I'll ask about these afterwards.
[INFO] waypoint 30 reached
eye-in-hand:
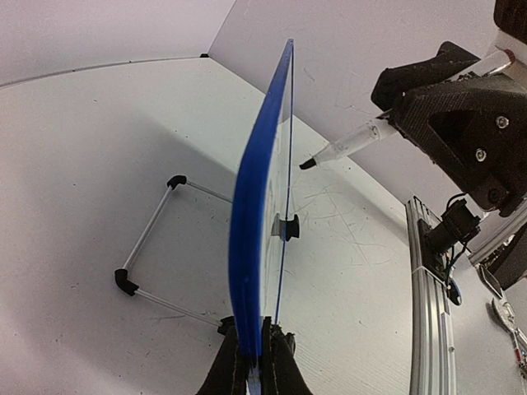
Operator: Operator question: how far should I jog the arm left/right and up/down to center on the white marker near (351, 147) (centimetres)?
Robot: Right by 3.9 centimetres and up by 5.6 centimetres.
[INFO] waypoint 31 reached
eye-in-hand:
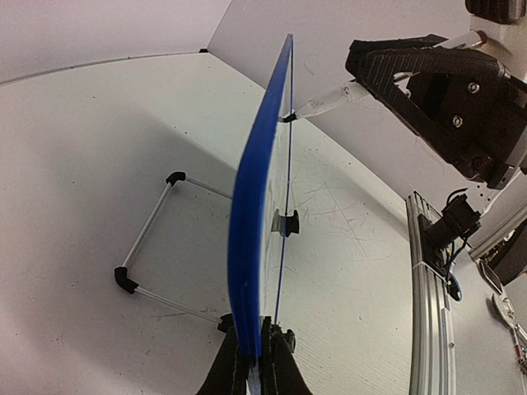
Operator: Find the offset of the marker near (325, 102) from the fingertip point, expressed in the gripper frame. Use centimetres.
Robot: Right by 3.4 centimetres, up by 7.1 centimetres and forward by 7.6 centimetres.
